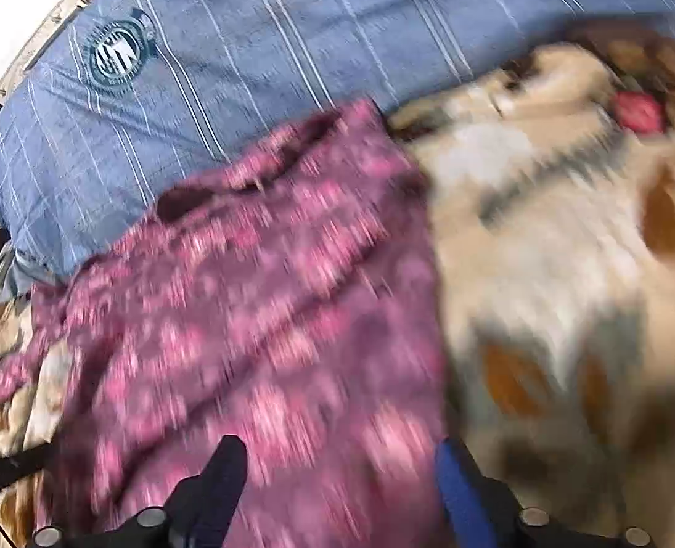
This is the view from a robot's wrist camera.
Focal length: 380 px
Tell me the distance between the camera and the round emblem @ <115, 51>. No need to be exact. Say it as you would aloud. Forty-one centimetres.
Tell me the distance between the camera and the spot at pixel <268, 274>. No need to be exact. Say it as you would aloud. Twenty-eight centimetres.
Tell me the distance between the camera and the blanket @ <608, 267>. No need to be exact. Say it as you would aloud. Seventeen centimetres.
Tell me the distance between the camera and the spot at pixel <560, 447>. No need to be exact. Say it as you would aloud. Thirteen centimetres.
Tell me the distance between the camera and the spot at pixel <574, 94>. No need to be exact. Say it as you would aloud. Twenty-eight centimetres.
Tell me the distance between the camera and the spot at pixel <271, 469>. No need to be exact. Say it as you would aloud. Seventeen centimetres.
